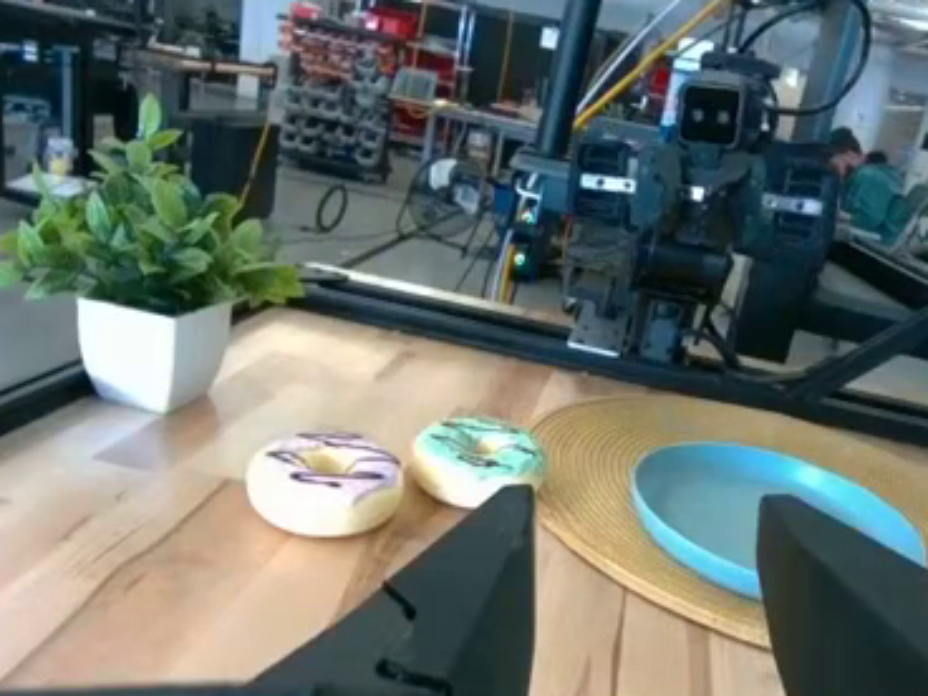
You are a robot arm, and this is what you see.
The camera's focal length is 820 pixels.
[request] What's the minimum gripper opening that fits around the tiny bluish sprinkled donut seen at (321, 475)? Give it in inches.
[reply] Roughly 2.9in.
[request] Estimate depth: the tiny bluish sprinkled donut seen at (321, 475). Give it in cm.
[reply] Roughly 40.4cm.
